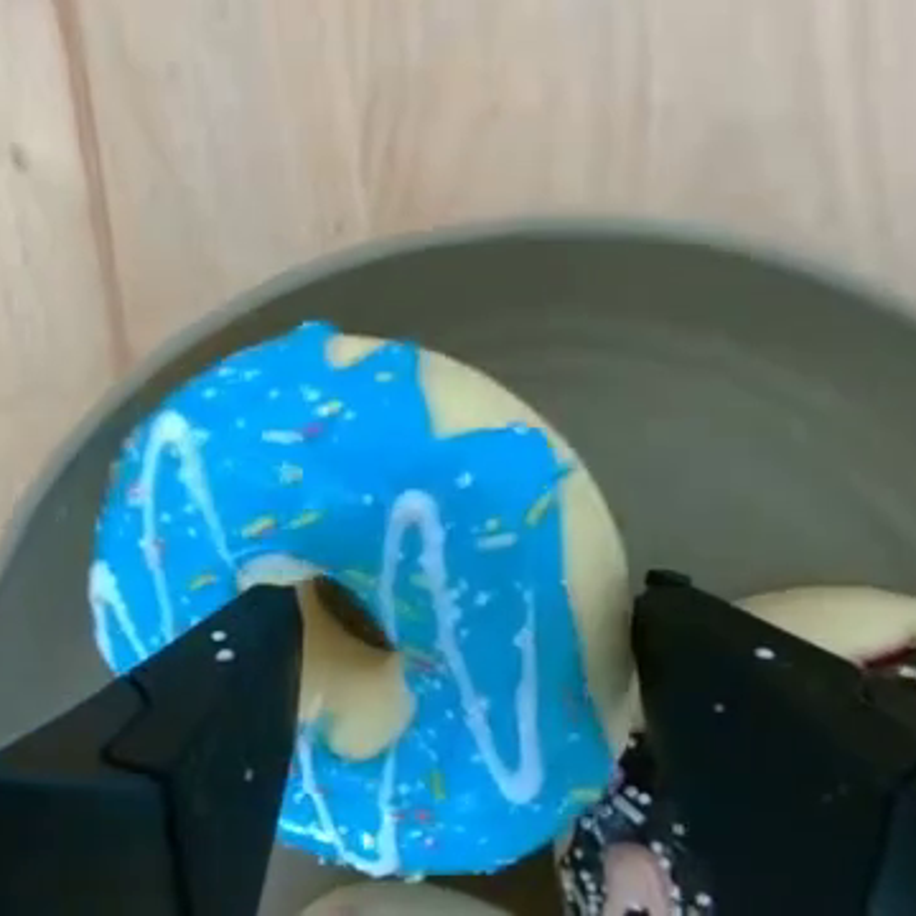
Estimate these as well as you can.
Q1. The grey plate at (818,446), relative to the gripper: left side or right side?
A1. right

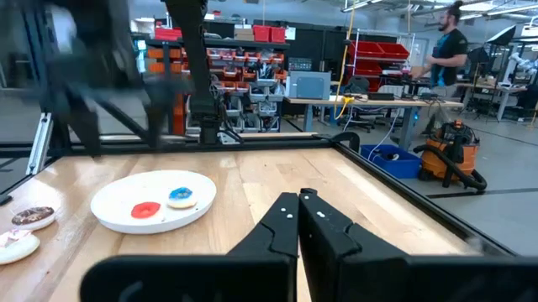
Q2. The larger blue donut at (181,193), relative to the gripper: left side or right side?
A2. left

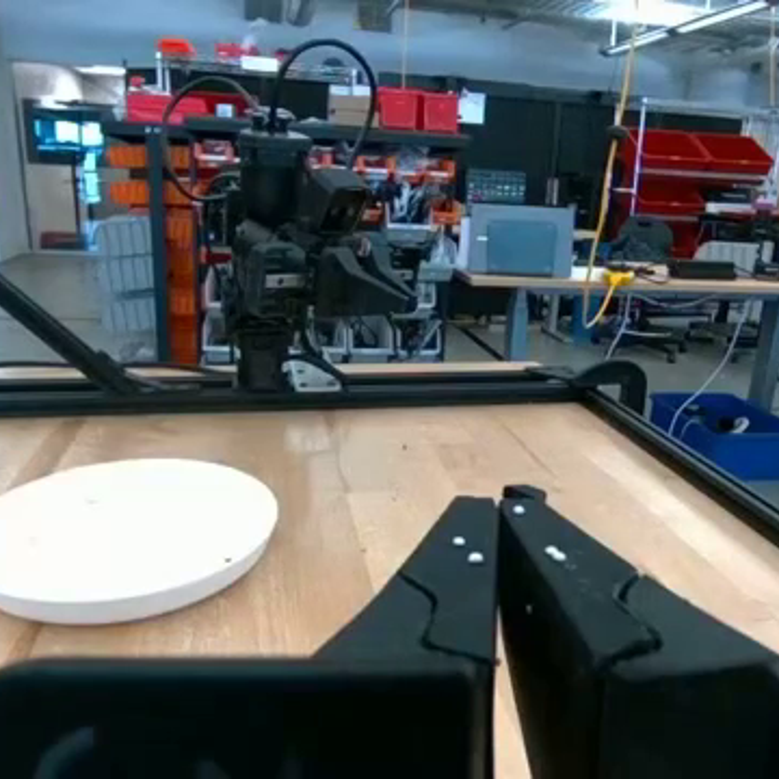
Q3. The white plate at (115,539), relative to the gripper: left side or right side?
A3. left

